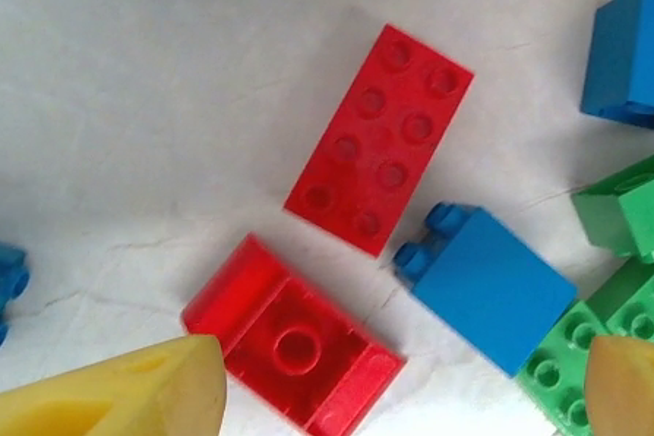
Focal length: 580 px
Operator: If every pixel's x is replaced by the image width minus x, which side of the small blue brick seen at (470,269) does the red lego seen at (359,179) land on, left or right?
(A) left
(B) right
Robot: (B) right
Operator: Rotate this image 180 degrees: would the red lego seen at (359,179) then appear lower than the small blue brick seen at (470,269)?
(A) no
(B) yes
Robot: (B) yes
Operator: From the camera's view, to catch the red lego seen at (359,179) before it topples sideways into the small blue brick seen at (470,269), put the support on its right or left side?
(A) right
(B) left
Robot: (A) right
